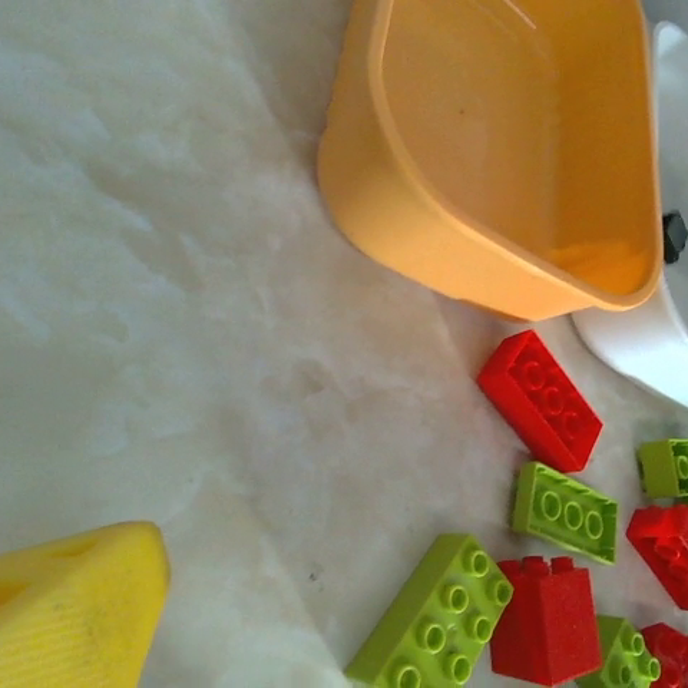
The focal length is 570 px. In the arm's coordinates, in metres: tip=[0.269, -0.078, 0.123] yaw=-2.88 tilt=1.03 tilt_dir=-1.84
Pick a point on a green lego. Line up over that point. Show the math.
Green lego: at (628, 667)
Going straight down, the gripper lands at: (202, 557)
Gap right in the image ≈ 0.184 m
Gap up in the image ≈ -0.043 m
Image right, in the arm's axes = (cos(yaw), sin(yaw)) = (cos(-2.88), sin(-2.88)) = (-0.966, -0.259)
Image up, in the arm's axes = (-sin(yaw), cos(yaw)) = (0.259, -0.966)
Move = gap right · image right + gap up · image up = 0.184 · (-0.966, -0.259) + (-0.043) · (0.259, -0.966) = (-0.189, -0.006) m
New position = tip + move = (0.269, -0.078) + (-0.189, -0.006) = (0.080, -0.084) m
Length of the move = √((-0.189)² + (-0.006)²) = 0.189 m
Already lined up (within 0.02 m)? 0.189 ≥ 0.02, so no
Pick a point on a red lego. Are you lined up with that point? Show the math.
Red lego: at (522, 379)
Going straight down, the gripper lands at: (202, 557)
Gap right in the image ≈ 0.124 m
Gap up in the image ≈ 0.079 m
Image right, in the arm's axes = (cos(yaw), sin(yaw)) = (cos(-2.88), sin(-2.88)) = (-0.966, -0.259)
Image up, in the arm's axes = (-sin(yaw), cos(yaw)) = (0.259, -0.966)
Move = gap right · image right + gap up · image up = 0.124 · (-0.966, -0.259) + 0.079 · (0.259, -0.966) = (-0.099, -0.108) m
New position = tip + move = (0.269, -0.078) + (-0.099, -0.108) = (0.170, -0.186) m
Length of the move = √((-0.099)² + (-0.108)²) = 0.147 m
Lined up (within 0.02 m)? 0.147 ≥ 0.02, so no
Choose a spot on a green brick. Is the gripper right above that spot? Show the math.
Green brick: at (433, 631)
Going straight down, the gripper lands at: (202, 557)
Gap right in the image ≈ 0.078 m
Gap up in the image ≈ -0.023 m
Image right, in the arm's axes = (cos(yaw), sin(yaw)) = (cos(-2.88), sin(-2.88)) = (-0.966, -0.259)
Image up, in the arm's axes = (-sin(yaw), cos(yaw)) = (0.259, -0.966)
Move = gap right · image right + gap up · image up = 0.078 · (-0.966, -0.259) + (-0.023) · (0.259, -0.966) = (-0.081, 0.002) m
New position = tip + move = (0.269, -0.078) + (-0.081, 0.002) = (0.188, -0.076) m
Length of the move = √((-0.081)² + 0.002²) = 0.081 m
Lined up (within 0.02 m)? 0.081 ≥ 0.02, so no
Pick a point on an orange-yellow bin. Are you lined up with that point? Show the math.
Orange-yellow bin: at (488, 151)
Going straight down, the gripper lands at: (202, 557)
Gap right in the image ≈ 0.116 m
Gap up in the image ≈ 0.209 m
Image right, in the arm's axes = (cos(yaw), sin(yaw)) = (cos(-2.88), sin(-2.88)) = (-0.966, -0.259)
Image up, in the arm's axes = (-sin(yaw), cos(yaw)) = (0.259, -0.966)
Move = gap right · image right + gap up · image up = 0.116 · (-0.966, -0.259) + 0.209 · (0.259, -0.966) = (-0.058, -0.232) m
New position = tip + move = (0.269, -0.078) + (-0.058, -0.232) = (0.211, -0.310) m
Length of the move = √((-0.058)² + (-0.232)²) = 0.239 m
Lined up (within 0.02 m)? 0.239 ≥ 0.02, so no
